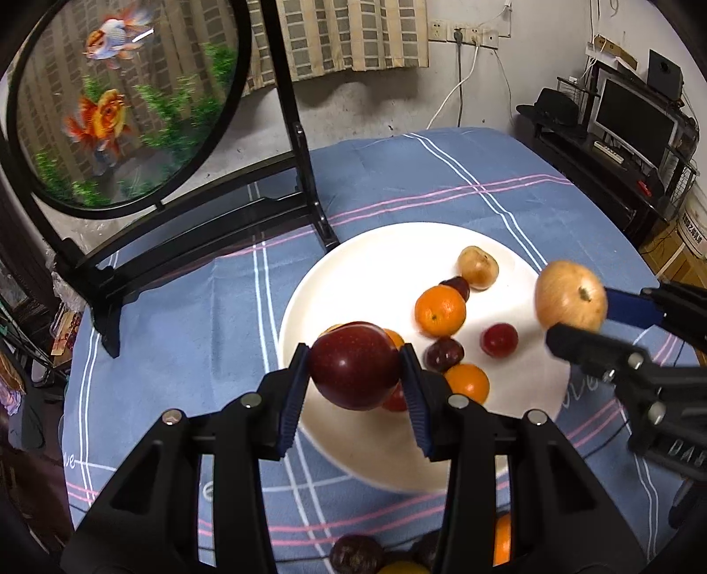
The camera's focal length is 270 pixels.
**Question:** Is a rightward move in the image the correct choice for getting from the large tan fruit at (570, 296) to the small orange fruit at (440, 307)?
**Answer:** no

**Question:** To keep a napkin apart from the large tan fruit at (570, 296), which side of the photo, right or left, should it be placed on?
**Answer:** left

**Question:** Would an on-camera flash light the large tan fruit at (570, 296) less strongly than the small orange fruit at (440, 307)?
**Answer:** no

